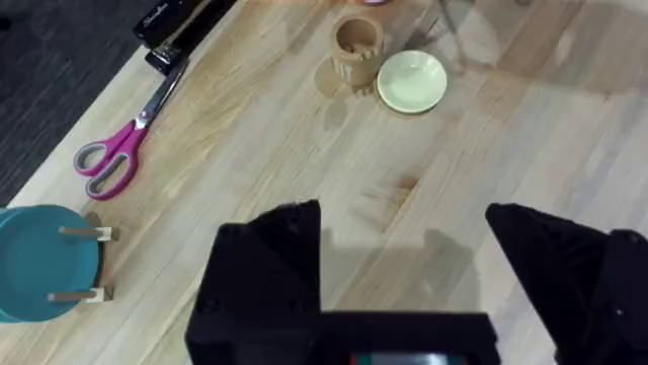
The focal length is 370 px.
What's the z-distance of point x=199, y=129 from the camera? (Unit: inches) Leave out the unit.
Answer:
18.0
From where this photo was taken, how far away is point x=169, y=262? (Unit: inches) Leave out the unit.
Answer:
16.7
Checking: how far is the pink scissors at x=123, y=152 from my camera right now? (Unit: inches) Leave out the unit.
Answer:
17.7
Could you estimate how far point x=329, y=273 is from the camera? (Unit: inches) Leave out the unit.
Answer:
15.8
Which one is deeper in the image, point x=523, y=343 or point x=17, y=338?
Answer:
point x=17, y=338
Estimate the real-world distance between the pink scissors at x=123, y=152 and point x=17, y=338. (Unit: inches) Leave out the unit.
Answer:
9.5
How long would a straight line from point x=340, y=216 to point x=329, y=273 be? (Unit: inches) Leave out the unit.
Answer:
2.5
